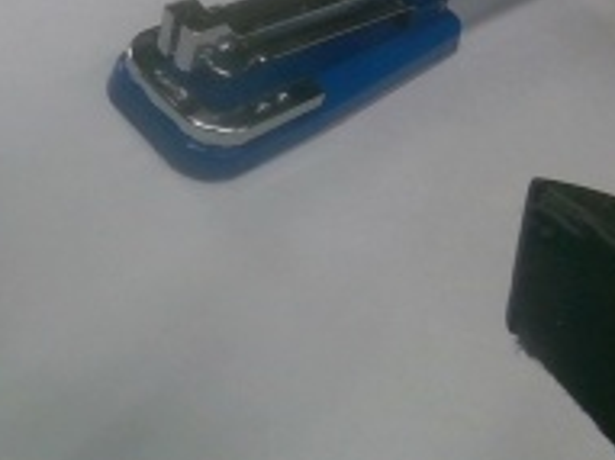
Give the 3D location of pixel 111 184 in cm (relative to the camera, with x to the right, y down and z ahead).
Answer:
(-5.7, -1.3, 19.7)

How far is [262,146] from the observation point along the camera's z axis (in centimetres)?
21.1

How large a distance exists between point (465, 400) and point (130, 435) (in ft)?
0.27

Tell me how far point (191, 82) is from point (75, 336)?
0.08m

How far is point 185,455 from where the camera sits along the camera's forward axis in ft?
0.52

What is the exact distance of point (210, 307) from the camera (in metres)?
0.18

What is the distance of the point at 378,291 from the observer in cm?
20.1

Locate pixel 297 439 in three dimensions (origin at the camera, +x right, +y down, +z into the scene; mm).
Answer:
(-3, 48, 168)

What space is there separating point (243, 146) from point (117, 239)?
0.05 m

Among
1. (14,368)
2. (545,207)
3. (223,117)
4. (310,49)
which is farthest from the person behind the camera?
(310,49)

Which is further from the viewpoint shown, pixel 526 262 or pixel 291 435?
pixel 291 435

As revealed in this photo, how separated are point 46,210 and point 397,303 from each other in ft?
0.33

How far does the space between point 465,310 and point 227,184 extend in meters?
0.07

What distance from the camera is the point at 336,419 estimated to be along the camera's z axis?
0.17 meters

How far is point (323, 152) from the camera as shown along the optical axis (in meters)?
0.23

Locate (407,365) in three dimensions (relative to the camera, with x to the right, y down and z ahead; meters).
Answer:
(0.024, 0.034, 0.189)

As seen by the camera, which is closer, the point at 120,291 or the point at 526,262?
the point at 526,262

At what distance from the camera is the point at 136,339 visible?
0.17 m

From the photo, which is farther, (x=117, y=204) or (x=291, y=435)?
(x=117, y=204)

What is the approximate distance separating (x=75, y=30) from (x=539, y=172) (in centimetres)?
16.4

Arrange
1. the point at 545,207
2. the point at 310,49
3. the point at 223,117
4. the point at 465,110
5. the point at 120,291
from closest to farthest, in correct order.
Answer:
1. the point at 545,207
2. the point at 120,291
3. the point at 223,117
4. the point at 310,49
5. the point at 465,110

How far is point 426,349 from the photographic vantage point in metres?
0.19

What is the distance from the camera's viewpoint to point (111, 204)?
193 millimetres
